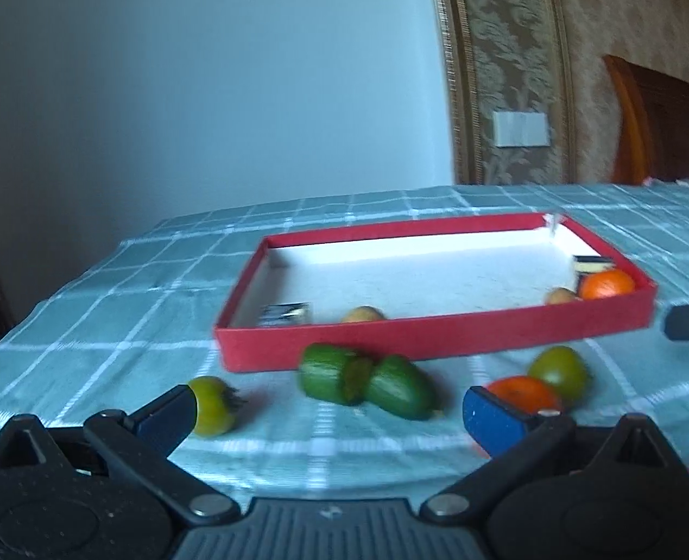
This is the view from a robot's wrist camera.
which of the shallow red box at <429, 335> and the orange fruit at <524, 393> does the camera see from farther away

My answer is the shallow red box.

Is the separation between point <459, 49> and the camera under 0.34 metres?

No

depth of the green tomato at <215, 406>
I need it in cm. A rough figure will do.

Around 19 centimetres.

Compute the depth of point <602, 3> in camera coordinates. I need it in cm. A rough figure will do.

About 89 centimetres from the camera.

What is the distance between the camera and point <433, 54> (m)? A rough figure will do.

The depth is 0.84 metres.

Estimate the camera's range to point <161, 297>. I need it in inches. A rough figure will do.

Close to 15 inches.

